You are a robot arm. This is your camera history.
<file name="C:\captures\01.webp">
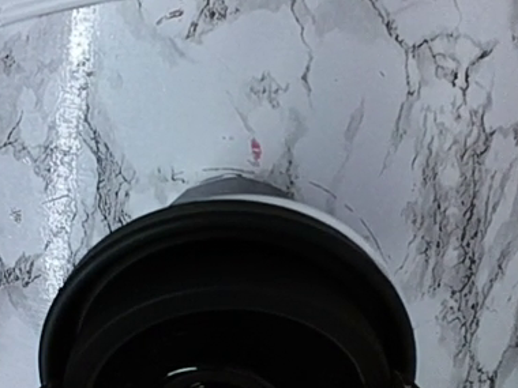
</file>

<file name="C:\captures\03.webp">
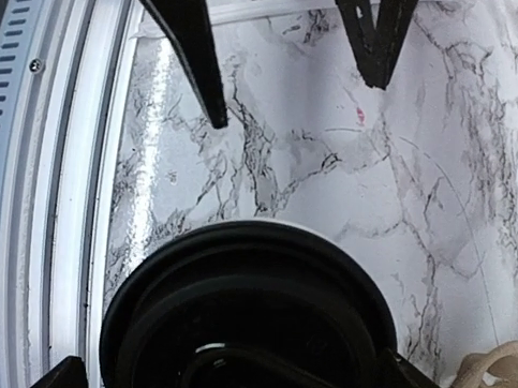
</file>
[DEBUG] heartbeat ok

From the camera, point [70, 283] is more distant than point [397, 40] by 9.6 cm.
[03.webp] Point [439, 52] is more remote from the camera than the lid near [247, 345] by 13.7 cm.
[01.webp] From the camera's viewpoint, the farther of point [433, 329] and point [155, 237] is point [433, 329].
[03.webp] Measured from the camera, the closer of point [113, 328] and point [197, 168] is point [113, 328].
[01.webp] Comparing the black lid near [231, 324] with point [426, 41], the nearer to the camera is the black lid near [231, 324].
